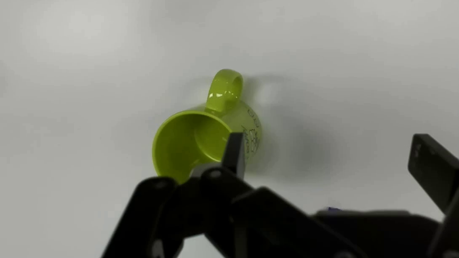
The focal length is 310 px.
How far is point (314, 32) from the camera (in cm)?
33.5
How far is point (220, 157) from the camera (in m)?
0.363
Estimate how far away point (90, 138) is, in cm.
40.2
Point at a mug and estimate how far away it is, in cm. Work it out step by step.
Position in the image: (191, 135)
Endpoints: (152, 147), (251, 109)
Size in pixels = sqrt((251 - 152)^2 + (147 - 109)^2) = 106 px
Actual size: about 11.2 cm
Distance = focal length * actual size / size in pixels = 310 * 11.2 / 106 = 32.8 cm
